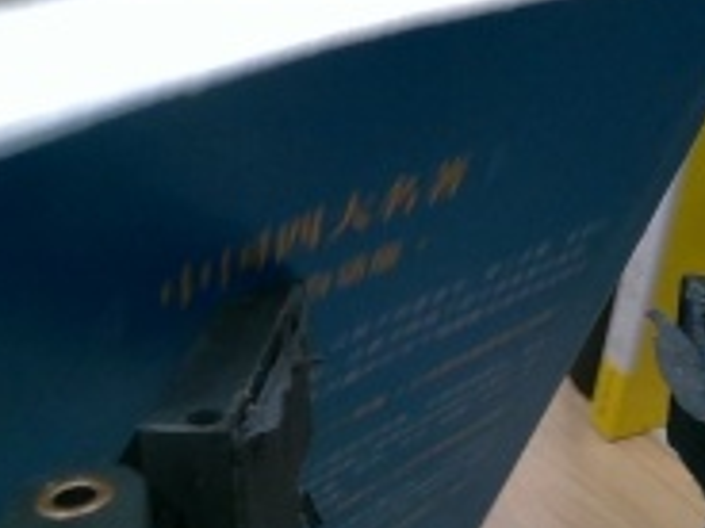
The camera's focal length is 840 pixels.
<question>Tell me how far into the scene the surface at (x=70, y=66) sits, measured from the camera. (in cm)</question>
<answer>Its depth is about 9.5 cm.</answer>
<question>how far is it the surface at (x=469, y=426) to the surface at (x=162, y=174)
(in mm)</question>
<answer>They're about 133 mm apart.</answer>
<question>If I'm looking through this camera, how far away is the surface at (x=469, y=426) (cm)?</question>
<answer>Roughly 21.1 cm.</answer>
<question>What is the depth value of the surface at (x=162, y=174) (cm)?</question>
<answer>Roughly 10.1 cm.</answer>
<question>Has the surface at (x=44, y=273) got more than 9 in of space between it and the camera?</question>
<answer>No</answer>
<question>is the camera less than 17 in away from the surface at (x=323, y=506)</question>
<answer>Yes</answer>
